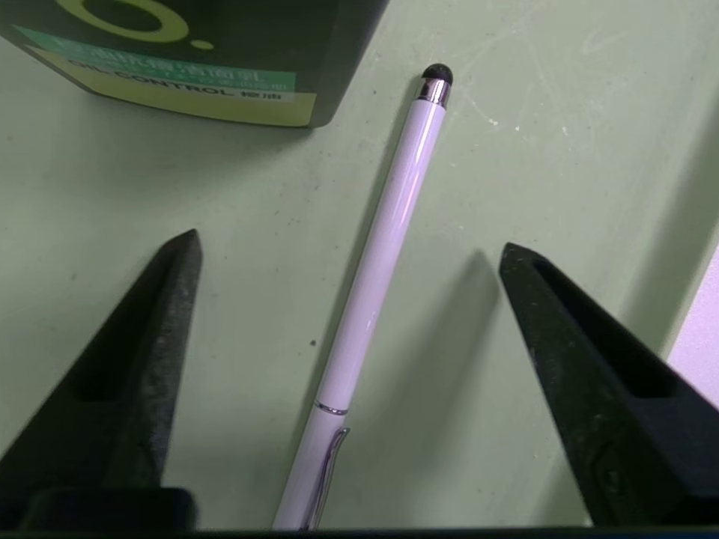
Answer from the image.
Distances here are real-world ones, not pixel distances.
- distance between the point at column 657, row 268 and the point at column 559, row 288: 0.06 metres
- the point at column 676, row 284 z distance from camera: 0.14 metres
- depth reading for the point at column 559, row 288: 0.10 metres
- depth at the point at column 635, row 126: 0.14 metres
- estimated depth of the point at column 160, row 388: 0.08 metres
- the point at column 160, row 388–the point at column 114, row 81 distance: 0.06 metres
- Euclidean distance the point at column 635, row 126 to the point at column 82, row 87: 0.14 metres
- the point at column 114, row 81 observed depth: 0.09 metres
